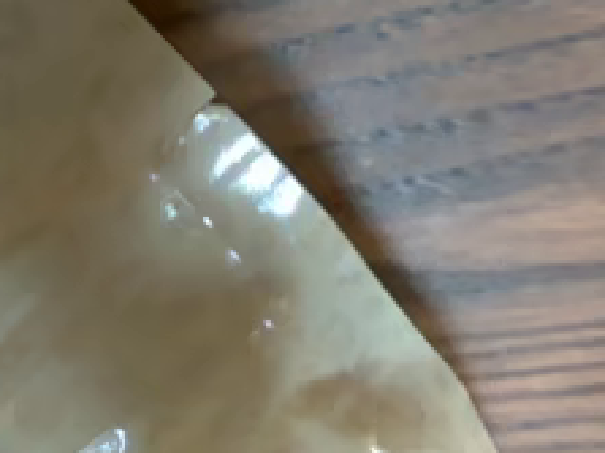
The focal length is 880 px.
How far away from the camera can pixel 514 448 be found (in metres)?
0.134

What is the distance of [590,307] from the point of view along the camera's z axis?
11.8cm

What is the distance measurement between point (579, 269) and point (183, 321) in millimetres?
51

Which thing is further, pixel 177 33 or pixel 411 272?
pixel 411 272

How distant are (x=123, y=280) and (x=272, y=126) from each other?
24 millimetres

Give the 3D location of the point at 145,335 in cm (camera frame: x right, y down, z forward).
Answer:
(-1.8, 1.3, 10.1)

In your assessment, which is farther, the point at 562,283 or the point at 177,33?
the point at 562,283

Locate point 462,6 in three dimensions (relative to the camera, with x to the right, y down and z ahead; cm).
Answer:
(1.6, -2.2, 9.2)

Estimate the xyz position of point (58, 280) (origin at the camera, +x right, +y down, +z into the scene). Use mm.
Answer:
(-28, 6, 100)

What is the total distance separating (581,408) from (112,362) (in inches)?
2.73

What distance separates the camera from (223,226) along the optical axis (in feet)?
0.316

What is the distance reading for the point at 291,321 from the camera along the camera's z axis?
0.332 feet

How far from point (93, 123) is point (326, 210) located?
2.8 centimetres

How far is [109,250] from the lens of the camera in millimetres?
98

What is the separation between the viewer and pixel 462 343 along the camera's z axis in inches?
4.70

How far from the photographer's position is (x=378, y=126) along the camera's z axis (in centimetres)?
9.8

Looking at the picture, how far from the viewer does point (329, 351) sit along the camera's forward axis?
10.3cm

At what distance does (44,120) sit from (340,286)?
37 mm

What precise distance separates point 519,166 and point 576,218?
0.011m

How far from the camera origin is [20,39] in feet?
0.282
